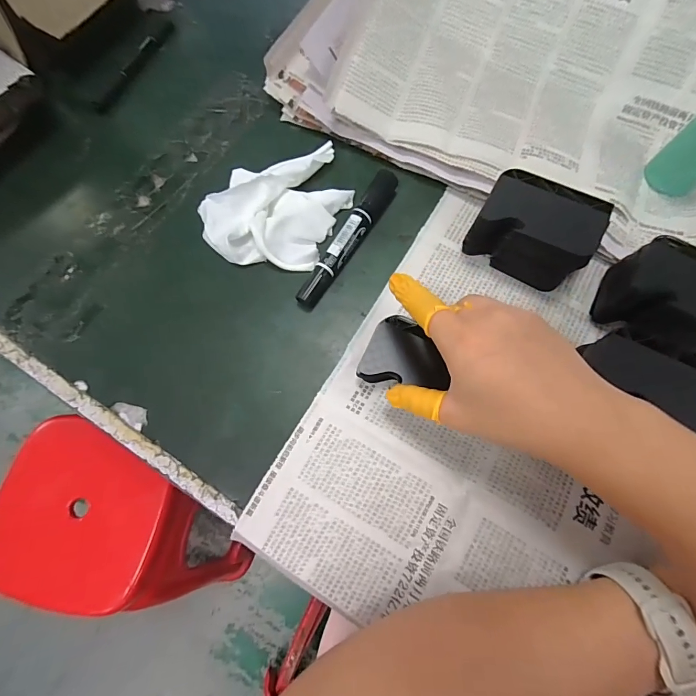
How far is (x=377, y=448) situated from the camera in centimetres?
27.7

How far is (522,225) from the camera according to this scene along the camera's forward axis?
10.96 inches

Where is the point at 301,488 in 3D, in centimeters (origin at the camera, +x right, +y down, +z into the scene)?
(-3.4, 10.2, 27.1)

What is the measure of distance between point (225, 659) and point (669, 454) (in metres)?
1.044

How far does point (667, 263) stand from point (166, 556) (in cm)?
74.0

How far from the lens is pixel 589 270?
1.053 ft

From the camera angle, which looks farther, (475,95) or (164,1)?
(164,1)

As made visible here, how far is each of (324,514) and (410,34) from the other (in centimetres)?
41.9

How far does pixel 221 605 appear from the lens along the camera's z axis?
893mm

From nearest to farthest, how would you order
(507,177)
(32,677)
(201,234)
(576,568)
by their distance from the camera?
(576,568)
(507,177)
(201,234)
(32,677)

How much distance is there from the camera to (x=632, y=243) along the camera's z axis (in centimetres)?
31.2

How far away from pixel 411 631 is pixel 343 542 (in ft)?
0.240

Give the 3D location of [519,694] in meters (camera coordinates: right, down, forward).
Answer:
(0.085, 0.173, 0.187)

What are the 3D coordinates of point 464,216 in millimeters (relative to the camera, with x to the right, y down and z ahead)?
(105, -118, 339)

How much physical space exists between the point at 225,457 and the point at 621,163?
0.422 metres

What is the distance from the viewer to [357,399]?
29.1 cm

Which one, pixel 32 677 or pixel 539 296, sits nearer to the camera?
pixel 539 296

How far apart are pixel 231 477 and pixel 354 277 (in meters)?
0.186

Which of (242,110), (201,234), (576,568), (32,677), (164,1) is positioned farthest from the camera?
(32,677)

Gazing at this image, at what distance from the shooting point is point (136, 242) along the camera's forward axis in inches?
13.17

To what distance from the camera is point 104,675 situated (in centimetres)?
86.2

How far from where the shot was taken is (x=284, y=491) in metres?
0.271

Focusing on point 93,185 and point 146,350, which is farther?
point 93,185
